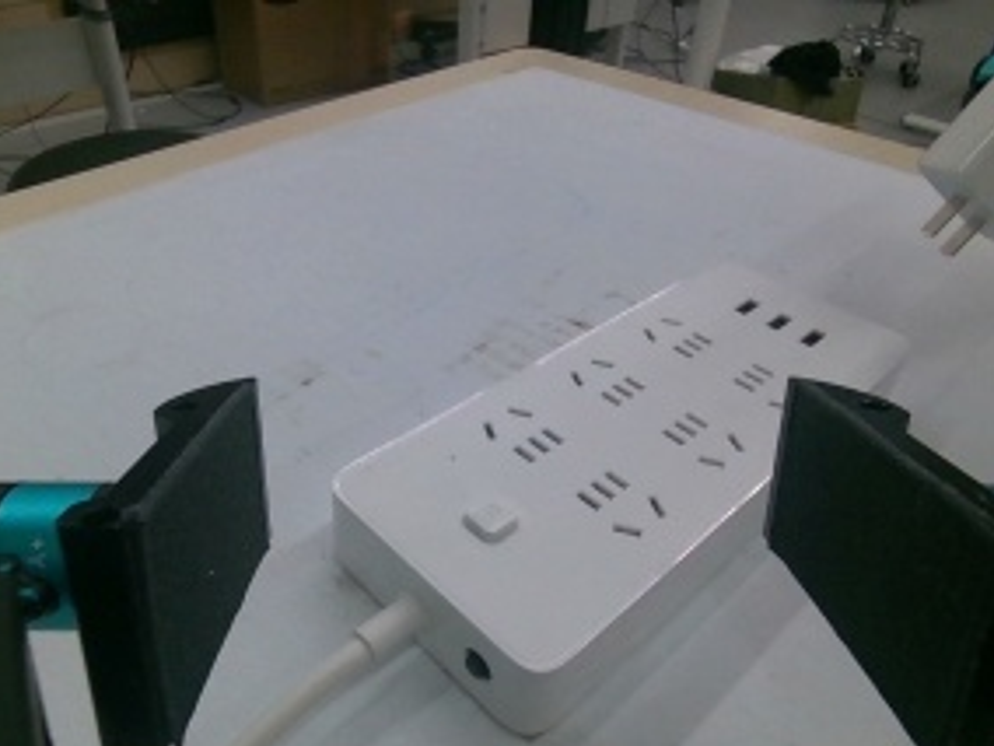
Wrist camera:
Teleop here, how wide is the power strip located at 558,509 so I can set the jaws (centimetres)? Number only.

9.0

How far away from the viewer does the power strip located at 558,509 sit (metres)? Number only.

0.216

